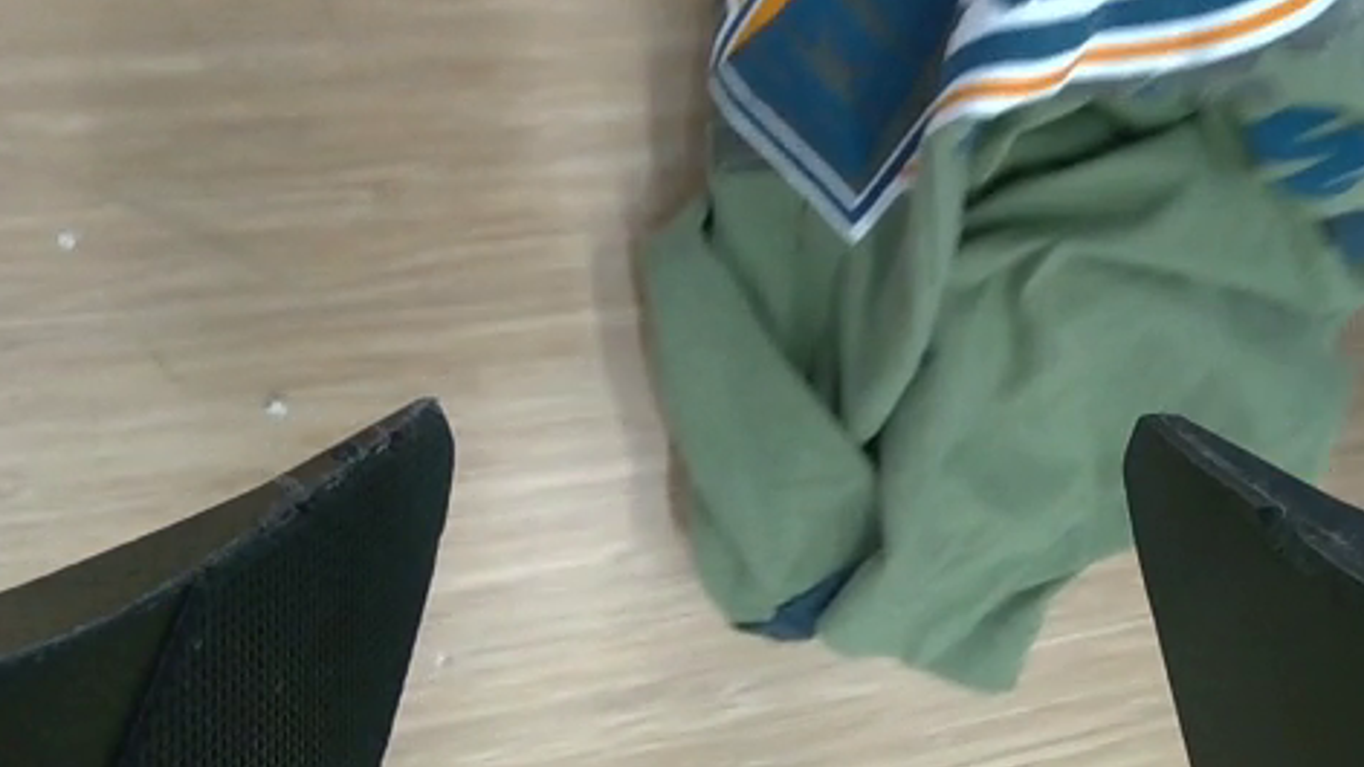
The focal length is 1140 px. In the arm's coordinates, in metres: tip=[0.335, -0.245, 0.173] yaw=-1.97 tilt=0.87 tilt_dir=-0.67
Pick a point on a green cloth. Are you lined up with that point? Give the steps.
Green cloth: at (907, 403)
Where the gripper would land if it went straight down: (622, 337)
Error right in the picture ≈ 0.060 m
Error up in the picture ≈ -0.013 m
Picture right, in the arm's axes = (cos(yaw), sin(yaw)) = (cos(-1.97), sin(-1.97)) = (-0.389, -0.921)
Picture up, in the arm's axes = (-sin(yaw), cos(yaw)) = (0.921, -0.389)
Move = error right * picture right + error up * picture up = 0.060 * (-0.389, -0.921) + (-0.013) * (0.921, -0.389) = (-0.035, -0.050) m
New position = tip + move = (0.335, -0.245) + (-0.035, -0.050) = (0.300, -0.295) m
Distance to move = sqrt((-0.035)^2 + (-0.050)^2) = 0.061 m
Lined up (within 0.02 m)? 0.061 >= 0.02, so no
